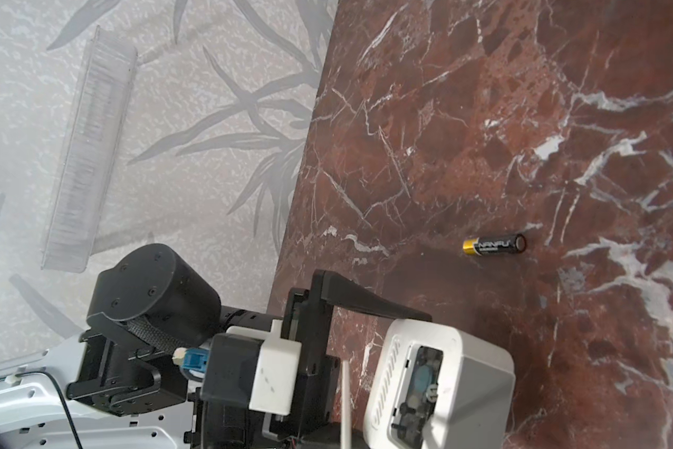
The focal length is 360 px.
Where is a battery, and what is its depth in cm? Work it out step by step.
Location: (509, 244)
Edge pixels: (463, 249), (525, 242)
Span in the image = sqrt((525 - 463)^2 + (249 - 242)^2) = 62 px
Physical span: about 4.9 cm
Depth = focal length * physical span / span in the image = 360 * 4.9 / 62 = 28.5 cm
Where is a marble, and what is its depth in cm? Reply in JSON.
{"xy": [576, 94], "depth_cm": 25.2}
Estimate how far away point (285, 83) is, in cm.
76.1
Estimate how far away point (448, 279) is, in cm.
32.7
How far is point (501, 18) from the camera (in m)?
0.326
